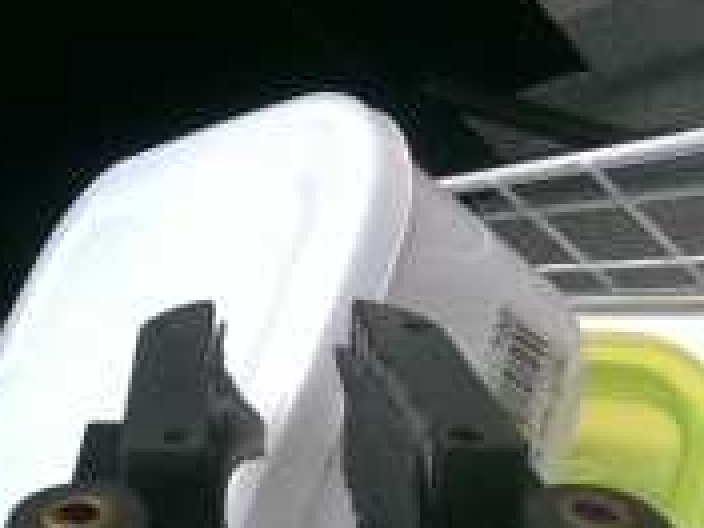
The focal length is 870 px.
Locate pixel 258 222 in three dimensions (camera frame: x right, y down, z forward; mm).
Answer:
(-16, -7, 145)

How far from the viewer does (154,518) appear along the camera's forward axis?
0.070 m

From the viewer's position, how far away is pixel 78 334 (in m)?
0.174

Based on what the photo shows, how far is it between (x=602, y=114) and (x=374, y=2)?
0.420 m

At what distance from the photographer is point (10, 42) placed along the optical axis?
3.762ft

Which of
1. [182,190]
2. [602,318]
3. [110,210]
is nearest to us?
[182,190]

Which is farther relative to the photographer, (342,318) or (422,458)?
(342,318)

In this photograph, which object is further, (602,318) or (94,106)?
(94,106)

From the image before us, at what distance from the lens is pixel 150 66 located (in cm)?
129.7

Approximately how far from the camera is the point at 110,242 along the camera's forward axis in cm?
18.6

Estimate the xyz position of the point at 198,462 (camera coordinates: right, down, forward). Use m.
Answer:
(-0.013, 0.017, 0.071)

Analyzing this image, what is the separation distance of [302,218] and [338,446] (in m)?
0.048

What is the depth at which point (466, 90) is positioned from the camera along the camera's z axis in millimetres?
1516

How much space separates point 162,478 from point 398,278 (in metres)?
0.065

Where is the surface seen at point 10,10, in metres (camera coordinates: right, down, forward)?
(-0.463, -0.345, 1.143)

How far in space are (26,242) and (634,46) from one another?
1068mm

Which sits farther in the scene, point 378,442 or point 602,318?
point 602,318

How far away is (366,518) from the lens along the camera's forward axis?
0.093m

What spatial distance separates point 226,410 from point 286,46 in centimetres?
142.3

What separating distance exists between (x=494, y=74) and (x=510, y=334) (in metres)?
1.426

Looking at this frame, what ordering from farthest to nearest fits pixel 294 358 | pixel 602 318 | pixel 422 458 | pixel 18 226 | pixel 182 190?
pixel 18 226 → pixel 602 318 → pixel 182 190 → pixel 294 358 → pixel 422 458

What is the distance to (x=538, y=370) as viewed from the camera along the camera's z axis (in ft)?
0.484

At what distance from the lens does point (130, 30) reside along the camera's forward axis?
1.271 metres
